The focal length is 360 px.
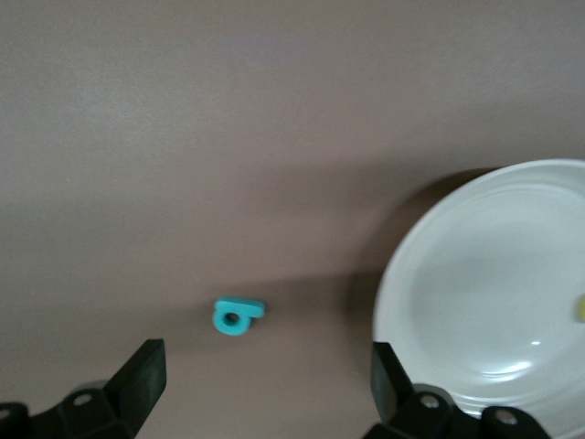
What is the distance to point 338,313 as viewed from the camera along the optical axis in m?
0.246

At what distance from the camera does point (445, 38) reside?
0.683ft

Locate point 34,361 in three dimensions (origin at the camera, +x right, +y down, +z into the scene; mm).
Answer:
(-186, 100, 250)

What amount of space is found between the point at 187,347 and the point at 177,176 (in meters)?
0.121

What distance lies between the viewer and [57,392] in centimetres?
25.6

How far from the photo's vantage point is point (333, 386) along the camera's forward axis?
259 mm

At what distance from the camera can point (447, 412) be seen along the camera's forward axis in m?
0.100

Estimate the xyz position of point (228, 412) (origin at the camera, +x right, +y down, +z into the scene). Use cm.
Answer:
(-5.0, 14.4, 26.3)

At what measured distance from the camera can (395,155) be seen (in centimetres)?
22.3

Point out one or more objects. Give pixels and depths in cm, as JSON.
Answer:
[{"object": "beige plate", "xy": [483, 302], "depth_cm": 24.2}]

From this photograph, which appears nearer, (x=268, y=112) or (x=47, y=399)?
(x=268, y=112)

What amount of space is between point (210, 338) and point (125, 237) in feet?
0.297

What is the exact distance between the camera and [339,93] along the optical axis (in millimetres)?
214

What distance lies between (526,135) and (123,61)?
0.825 feet

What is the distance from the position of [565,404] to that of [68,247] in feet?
1.193

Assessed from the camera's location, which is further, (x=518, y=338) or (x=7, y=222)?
(x=518, y=338)

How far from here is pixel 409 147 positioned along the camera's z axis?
0.222 meters
